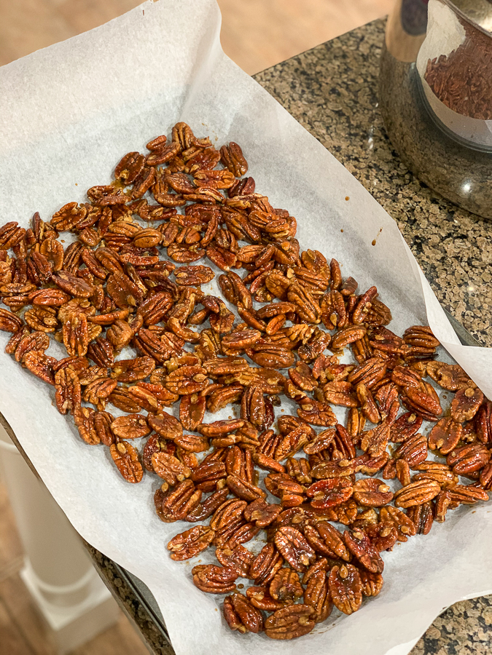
<question>the roasted pecan located at (345, 588) how wide
In centimetres, please. Return JSON.</question>
<answer>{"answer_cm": 1.9}</answer>
<question>How broad is the candied pecan located at (318, 596)? In centimetres, please. Return JSON.</question>
<answer>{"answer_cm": 1.5}</answer>
<question>What's the span of the candied pecan located at (318, 596) along its longest direction? In centimetres, please. Return JSON.</question>
<answer>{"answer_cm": 3.0}</answer>
<question>How far is the roasted pecan located at (345, 588) away from the candied pecan located at (318, 596)? In centimetres, please. Return JSON.</question>
<answer>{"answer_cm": 1.7}</answer>
<question>What's the depth of the roasted pecan located at (345, 588) in this frame? In centimetres, please. Return JSON.</question>
<answer>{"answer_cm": 57.8}</answer>
